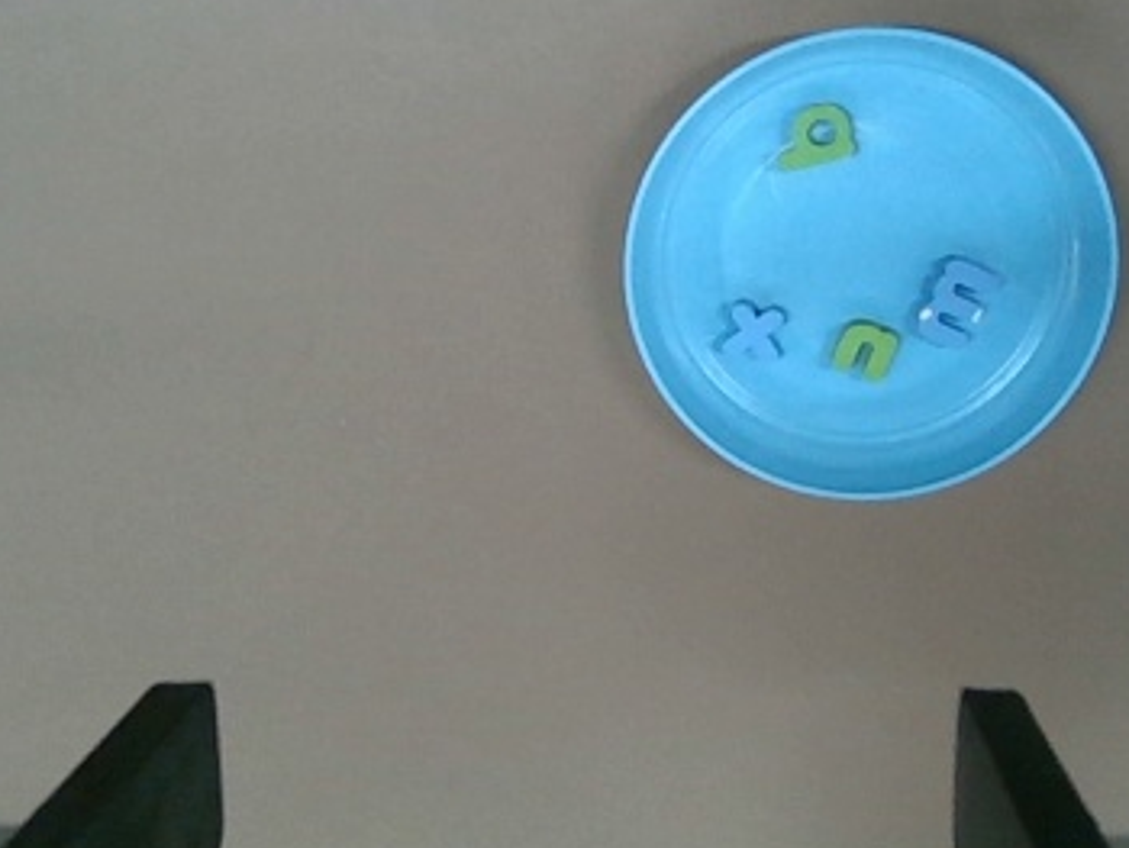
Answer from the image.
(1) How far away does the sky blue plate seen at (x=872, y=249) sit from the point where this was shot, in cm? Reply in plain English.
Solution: Relative to the camera, the sky blue plate seen at (x=872, y=249) sits at a depth of 52.9 centimeters.
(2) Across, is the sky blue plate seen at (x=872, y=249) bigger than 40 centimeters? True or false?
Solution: false
